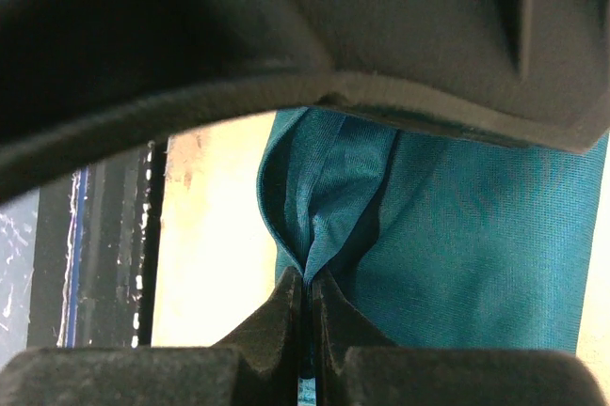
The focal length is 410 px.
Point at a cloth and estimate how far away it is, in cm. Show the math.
Position in the image: (443, 223)
Edge pixels: (263, 217), (590, 249)
Span in pixels = sqrt((590 - 263)^2 + (249 - 217)^2) = 329 px
Physical span ≈ 9.4 cm
Depth = focal length * physical span / span in pixels = 410 * 9.4 / 329 = 11.7 cm
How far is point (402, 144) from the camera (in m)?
0.13
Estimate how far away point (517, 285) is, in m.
0.11
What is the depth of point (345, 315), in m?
0.10
